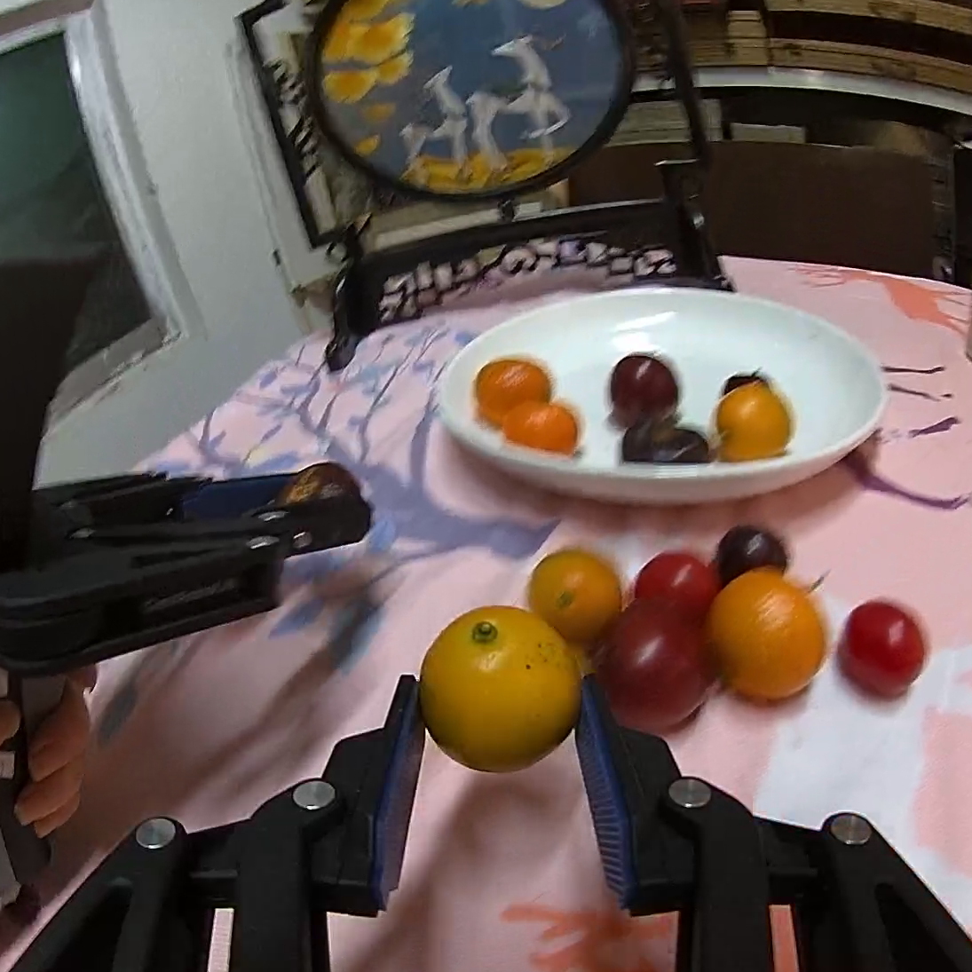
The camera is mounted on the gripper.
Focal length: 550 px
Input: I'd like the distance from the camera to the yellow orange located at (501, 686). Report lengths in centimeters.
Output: 10.2 centimeters
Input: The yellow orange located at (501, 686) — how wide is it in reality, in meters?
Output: 0.033 meters
